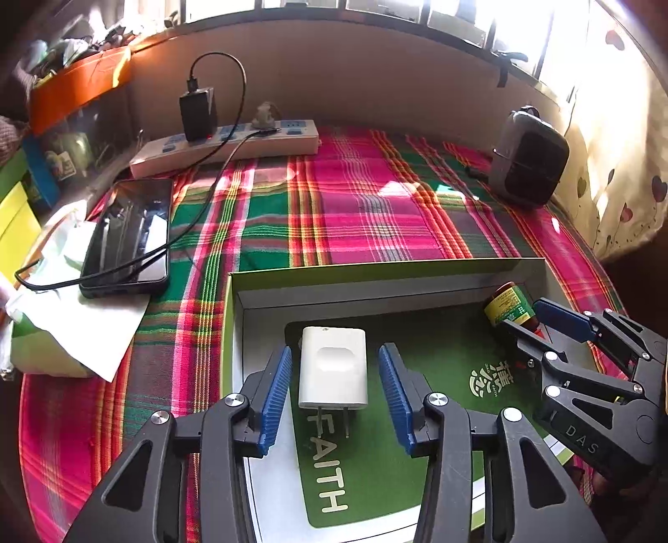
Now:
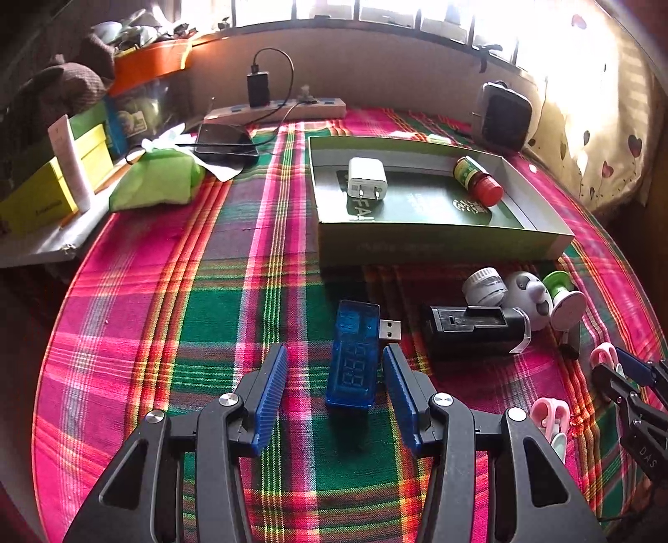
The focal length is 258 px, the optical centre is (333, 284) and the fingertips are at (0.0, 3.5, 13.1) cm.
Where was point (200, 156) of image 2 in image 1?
[86, 293]
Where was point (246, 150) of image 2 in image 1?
[150, 267]
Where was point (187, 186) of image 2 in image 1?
[77, 365]
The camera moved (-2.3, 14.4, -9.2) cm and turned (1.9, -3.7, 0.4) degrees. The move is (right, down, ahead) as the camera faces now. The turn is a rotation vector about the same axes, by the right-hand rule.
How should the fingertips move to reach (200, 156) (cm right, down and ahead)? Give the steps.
Same point in image 1: (86, 293)
Lens distortion: too large to triangulate
Estimated depth ≈ 21.8 cm
Right of the camera ≈ -13.8 cm
Down from the camera ≈ -13.3 cm
Offset = (right, down, depth) − fingertips = (-13.8, -13.3, 21.8) − (0.0, 3.5, 13.1) = (-13.8, -16.8, 8.7) cm
Between the fingers? no
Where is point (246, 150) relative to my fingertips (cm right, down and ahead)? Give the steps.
Same point in image 1: (150, 267)
Lens distortion: too large to triangulate
Estimated depth ≈ 25.0 cm
Right of the camera ≈ -9.7 cm
Down from the camera ≈ -14.9 cm
Offset = (right, down, depth) − fingertips = (-9.7, -14.9, 25.0) − (0.0, 3.5, 13.1) = (-9.7, -18.4, 11.9) cm
Between the fingers? no
